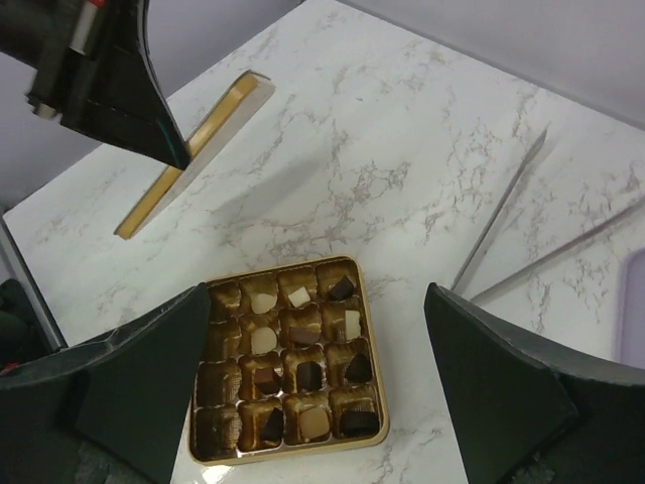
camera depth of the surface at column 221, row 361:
0.398 metres.
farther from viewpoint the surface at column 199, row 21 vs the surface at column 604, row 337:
The surface at column 199, row 21.
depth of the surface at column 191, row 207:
0.562 metres.
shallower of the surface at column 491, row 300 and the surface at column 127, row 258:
The surface at column 491, row 300.
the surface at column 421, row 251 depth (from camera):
0.463 metres.
